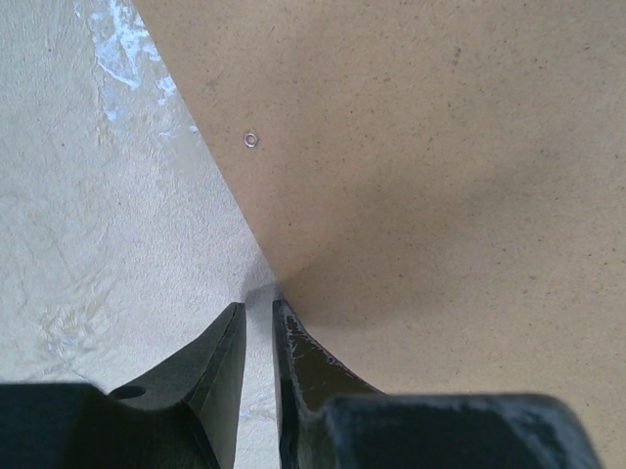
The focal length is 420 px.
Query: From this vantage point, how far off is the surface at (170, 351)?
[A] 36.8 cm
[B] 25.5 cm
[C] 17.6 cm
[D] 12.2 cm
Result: C
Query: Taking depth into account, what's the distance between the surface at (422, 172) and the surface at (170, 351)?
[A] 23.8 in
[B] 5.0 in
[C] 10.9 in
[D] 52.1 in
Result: B
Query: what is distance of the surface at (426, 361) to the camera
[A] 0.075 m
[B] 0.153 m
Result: B
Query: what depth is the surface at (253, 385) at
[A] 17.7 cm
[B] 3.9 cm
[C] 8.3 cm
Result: A
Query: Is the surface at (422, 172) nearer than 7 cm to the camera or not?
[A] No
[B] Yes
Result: A
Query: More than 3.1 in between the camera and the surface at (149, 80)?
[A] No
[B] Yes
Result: B
